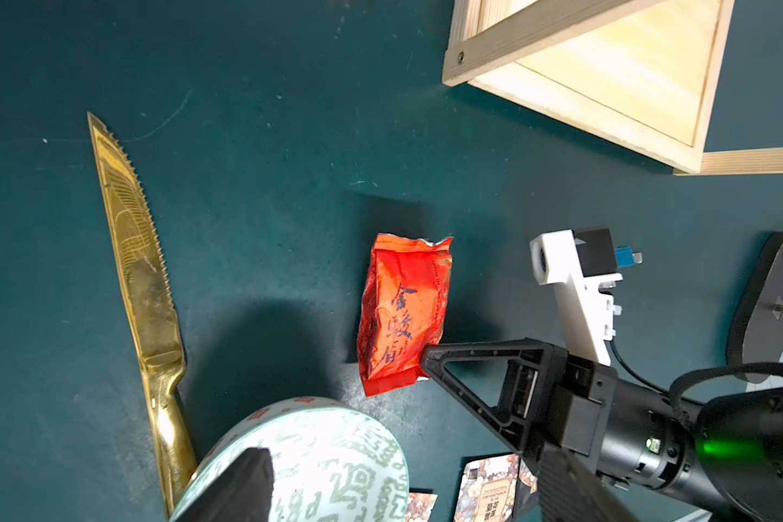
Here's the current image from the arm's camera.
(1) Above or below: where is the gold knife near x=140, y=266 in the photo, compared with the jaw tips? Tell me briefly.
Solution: In the photo, the gold knife near x=140, y=266 is above the jaw tips.
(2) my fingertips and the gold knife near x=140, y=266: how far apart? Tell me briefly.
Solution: roughly 15.9 cm
